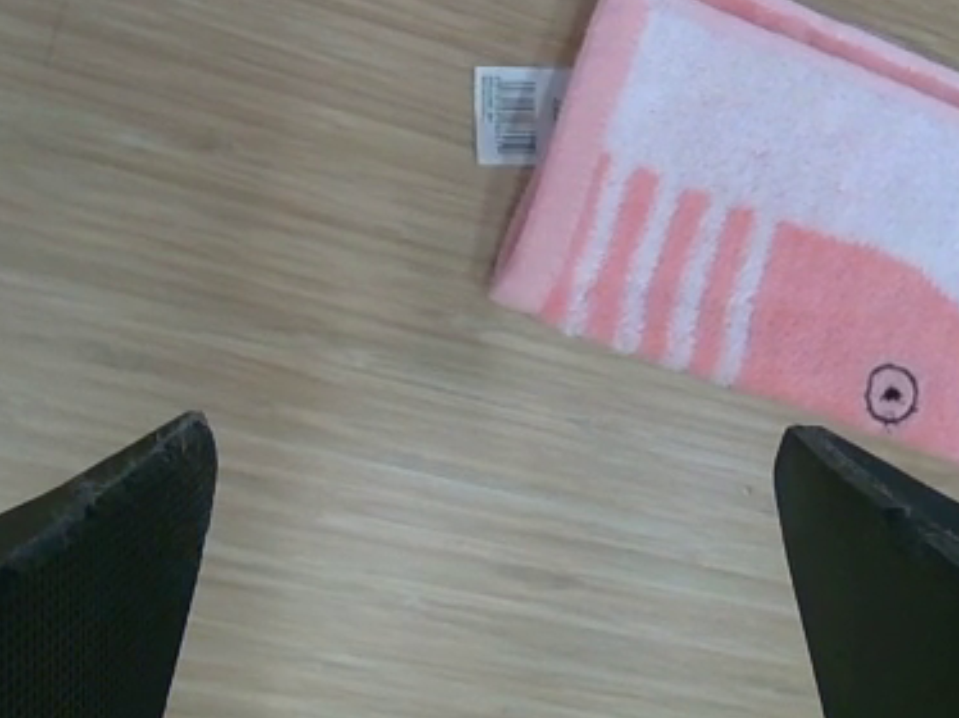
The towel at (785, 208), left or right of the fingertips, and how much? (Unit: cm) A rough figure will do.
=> 9 cm right
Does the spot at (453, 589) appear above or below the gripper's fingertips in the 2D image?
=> below
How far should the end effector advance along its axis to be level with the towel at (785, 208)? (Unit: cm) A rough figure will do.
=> approximately 16 cm
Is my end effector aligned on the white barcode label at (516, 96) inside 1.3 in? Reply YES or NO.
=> NO
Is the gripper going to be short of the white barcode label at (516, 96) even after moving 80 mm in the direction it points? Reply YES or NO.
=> YES
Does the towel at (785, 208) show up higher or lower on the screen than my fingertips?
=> higher
